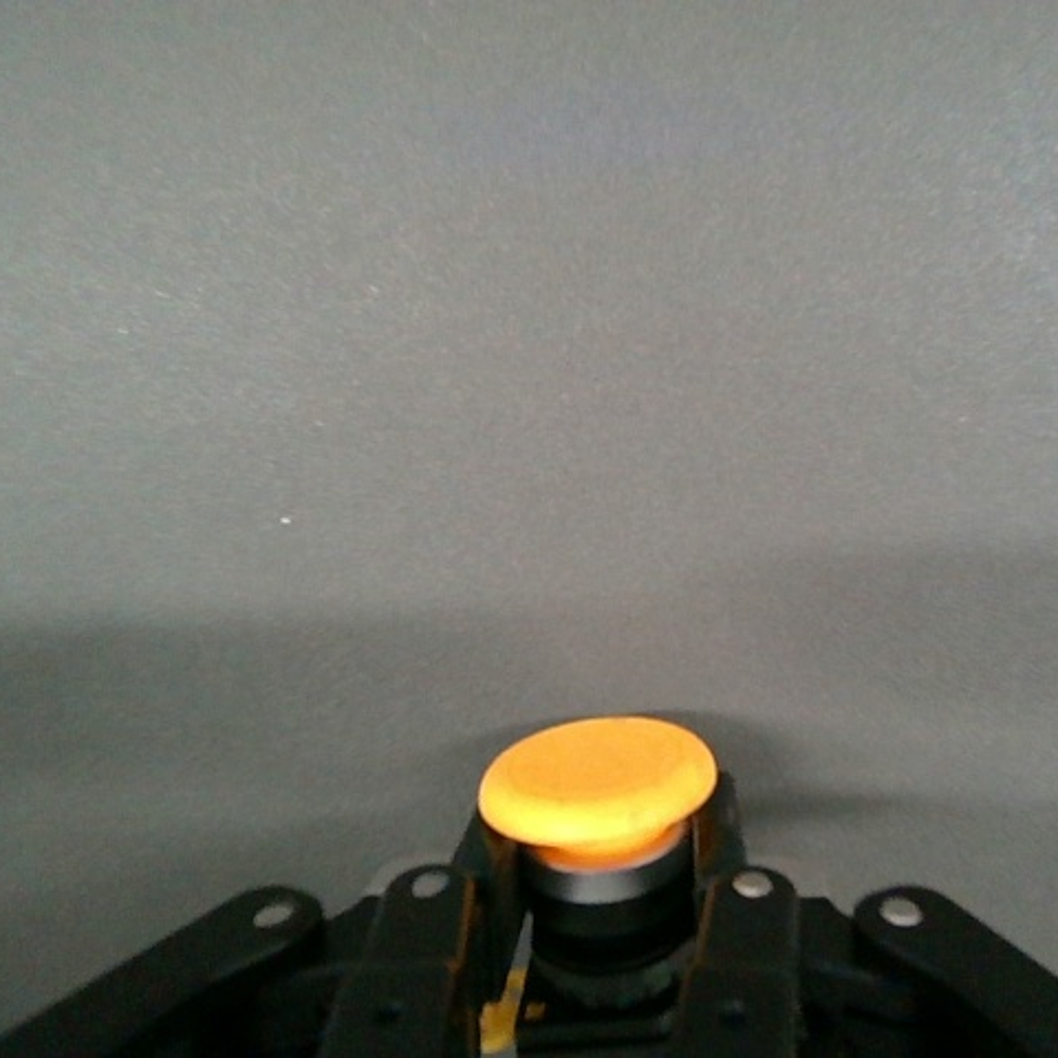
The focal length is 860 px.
Please work out how wide the yellow cap at (x=591, y=792) is. In cm, please. Just the number. Answer: 3.9
